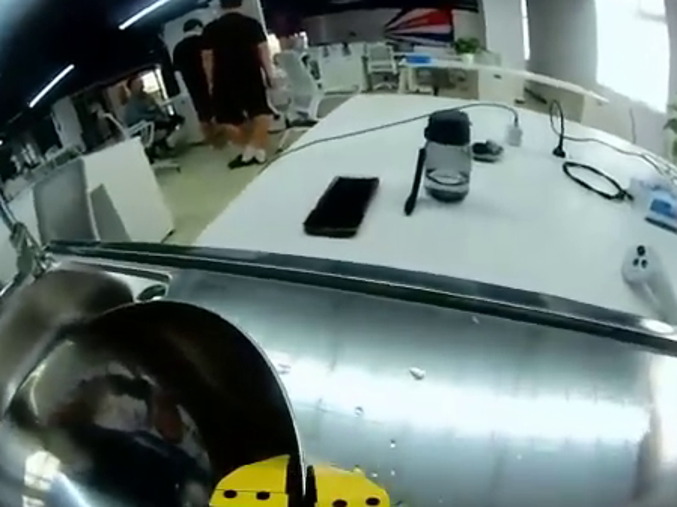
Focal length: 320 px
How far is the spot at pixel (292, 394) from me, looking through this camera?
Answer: From the viewpoint of this photo, the spot at pixel (292, 394) is 19.9 centimeters away.
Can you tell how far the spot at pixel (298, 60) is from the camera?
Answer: The depth of the spot at pixel (298, 60) is 191.3 centimeters.
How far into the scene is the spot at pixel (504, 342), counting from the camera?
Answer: From the lens, the spot at pixel (504, 342) is about 21.3 centimeters away.
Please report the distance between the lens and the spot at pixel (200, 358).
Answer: The camera's distance to the spot at pixel (200, 358) comes out to 14.7 centimeters.
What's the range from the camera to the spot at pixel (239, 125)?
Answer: As far as I can tell, the spot at pixel (239, 125) is 261.1 centimeters from the camera.
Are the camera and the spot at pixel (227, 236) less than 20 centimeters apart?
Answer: Nope.
